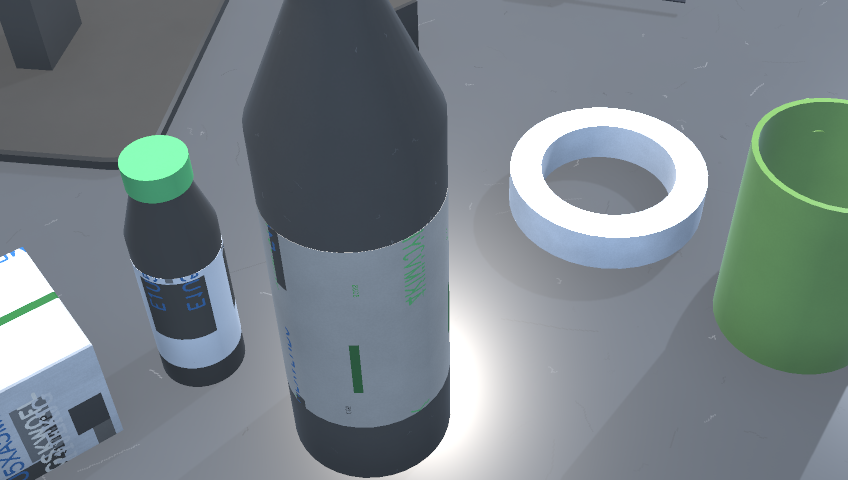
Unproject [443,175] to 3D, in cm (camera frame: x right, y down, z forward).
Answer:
(0.7, -2.4, 41.7)

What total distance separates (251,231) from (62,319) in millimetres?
152

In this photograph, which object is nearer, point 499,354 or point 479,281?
point 499,354

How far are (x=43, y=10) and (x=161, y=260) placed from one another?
0.980ft

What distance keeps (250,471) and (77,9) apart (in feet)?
1.284

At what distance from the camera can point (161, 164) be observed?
47.2cm

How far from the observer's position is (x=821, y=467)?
51.3 cm

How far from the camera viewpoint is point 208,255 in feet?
1.644

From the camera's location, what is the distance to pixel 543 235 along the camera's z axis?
0.610 m

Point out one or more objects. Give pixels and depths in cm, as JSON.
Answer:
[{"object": "bottle", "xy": [180, 263], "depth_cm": 49.3}]

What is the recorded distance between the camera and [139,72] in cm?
72.6

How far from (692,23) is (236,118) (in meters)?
0.321

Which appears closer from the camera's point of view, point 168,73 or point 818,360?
point 818,360

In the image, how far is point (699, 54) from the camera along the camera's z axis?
743mm

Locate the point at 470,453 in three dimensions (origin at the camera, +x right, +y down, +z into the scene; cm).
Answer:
(2.2, 10.1, 52.3)

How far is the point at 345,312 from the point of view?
0.432m

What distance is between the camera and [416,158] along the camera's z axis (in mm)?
391

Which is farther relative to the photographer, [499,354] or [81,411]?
[499,354]
